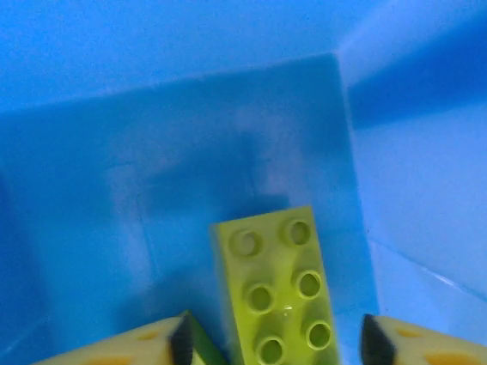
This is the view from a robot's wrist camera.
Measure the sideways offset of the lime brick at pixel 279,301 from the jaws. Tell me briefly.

Roughly 0.001 metres right for the lime brick at pixel 279,301.

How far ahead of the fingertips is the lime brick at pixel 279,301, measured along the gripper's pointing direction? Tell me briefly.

0.014 metres more.

